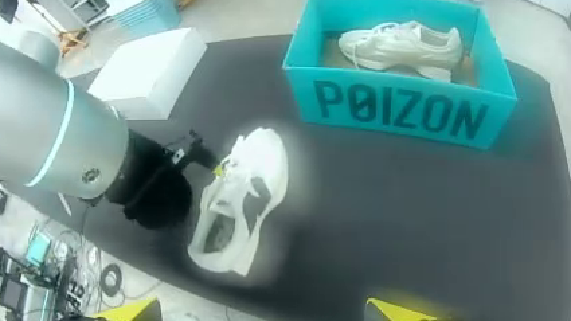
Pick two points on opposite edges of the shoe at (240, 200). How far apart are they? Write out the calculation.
Actual size ≈ 11.5 cm
Opposite edges: (210, 185), (267, 214)
Size in the image = √((267 - 210)² + (214 - 185)²) = 64 px
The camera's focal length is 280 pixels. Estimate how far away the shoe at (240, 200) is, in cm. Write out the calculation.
Depth = focal length · actual size / size in the image = 280 · 11.5 / 64 = 50.3 cm
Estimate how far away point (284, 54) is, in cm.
67.7
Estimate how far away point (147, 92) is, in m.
0.649
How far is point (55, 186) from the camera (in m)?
0.193
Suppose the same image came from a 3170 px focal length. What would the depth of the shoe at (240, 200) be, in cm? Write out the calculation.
Depth = focal length · actual size / size in the image = 3170 · 11.5 / 64 = 569.6 cm
